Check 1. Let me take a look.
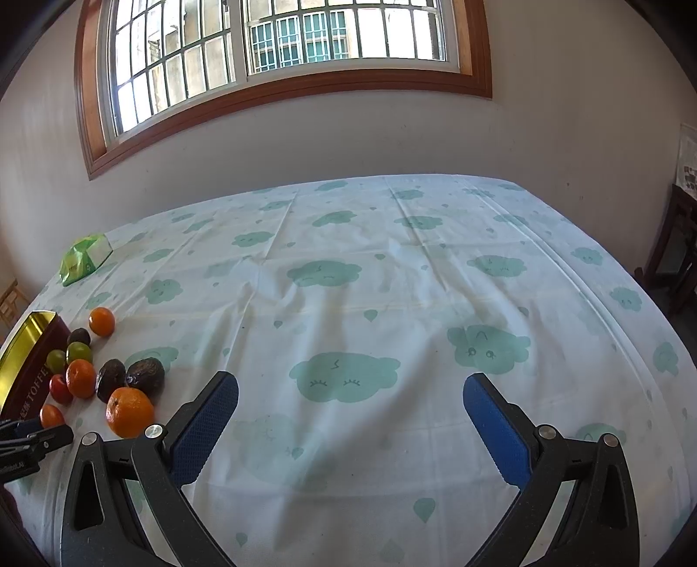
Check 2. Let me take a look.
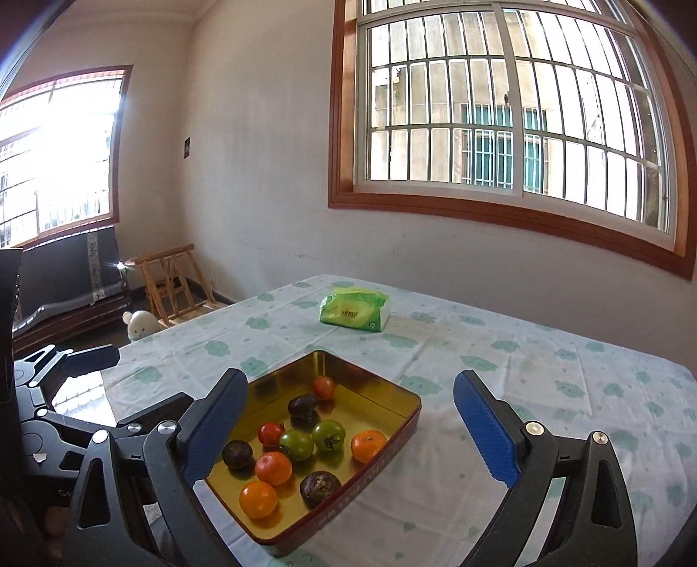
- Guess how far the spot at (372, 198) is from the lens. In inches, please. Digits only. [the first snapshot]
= 17.1
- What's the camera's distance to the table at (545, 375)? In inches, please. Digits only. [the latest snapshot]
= 14.7
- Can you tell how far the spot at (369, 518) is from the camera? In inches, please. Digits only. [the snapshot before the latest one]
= 3.9
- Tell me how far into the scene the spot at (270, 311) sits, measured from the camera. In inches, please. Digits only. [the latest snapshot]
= 24.5
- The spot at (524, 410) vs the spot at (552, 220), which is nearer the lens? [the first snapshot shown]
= spot at (524, 410)
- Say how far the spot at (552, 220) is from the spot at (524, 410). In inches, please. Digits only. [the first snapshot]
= 15.0
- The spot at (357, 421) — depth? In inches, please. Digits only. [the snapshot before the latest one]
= 5.8
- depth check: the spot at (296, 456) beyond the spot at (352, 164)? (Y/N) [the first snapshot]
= N.
